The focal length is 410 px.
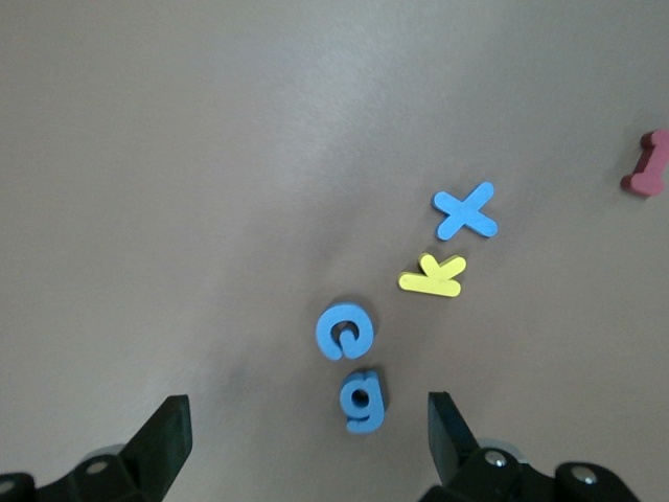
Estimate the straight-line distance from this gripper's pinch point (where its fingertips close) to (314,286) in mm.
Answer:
76

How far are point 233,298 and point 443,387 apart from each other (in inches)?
5.18

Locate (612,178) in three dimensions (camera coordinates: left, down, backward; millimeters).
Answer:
(-148, -40, -215)

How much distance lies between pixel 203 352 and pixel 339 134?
14.6 centimetres

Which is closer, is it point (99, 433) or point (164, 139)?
point (164, 139)

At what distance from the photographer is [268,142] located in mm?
217

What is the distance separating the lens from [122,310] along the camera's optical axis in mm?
232

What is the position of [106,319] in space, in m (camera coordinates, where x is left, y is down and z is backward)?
(0.134, 0.039, -0.233)

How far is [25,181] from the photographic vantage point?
8.77 inches

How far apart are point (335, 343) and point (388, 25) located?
171 millimetres

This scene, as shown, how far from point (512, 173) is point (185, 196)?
17.8 cm

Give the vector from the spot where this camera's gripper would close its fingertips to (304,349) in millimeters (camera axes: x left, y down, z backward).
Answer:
(8, -4, -69)

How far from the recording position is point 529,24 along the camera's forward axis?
0.205 m

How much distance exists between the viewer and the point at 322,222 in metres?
0.222

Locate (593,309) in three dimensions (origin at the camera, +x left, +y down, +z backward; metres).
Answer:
(-0.144, 0.032, -0.225)

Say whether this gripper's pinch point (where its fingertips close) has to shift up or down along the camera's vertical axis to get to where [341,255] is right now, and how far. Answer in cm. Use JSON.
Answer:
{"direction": "up", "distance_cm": 5.8}

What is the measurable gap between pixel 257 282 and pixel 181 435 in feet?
0.328

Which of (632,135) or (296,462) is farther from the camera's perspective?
(296,462)

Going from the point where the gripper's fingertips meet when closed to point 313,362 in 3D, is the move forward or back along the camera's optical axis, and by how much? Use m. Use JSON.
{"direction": "forward", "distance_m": 0.070}

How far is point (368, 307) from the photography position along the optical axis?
22.9cm

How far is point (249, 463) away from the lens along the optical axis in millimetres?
244

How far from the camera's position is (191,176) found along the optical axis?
0.221 meters

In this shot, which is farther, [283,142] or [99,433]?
[99,433]

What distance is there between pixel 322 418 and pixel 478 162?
170mm

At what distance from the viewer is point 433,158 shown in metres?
0.216
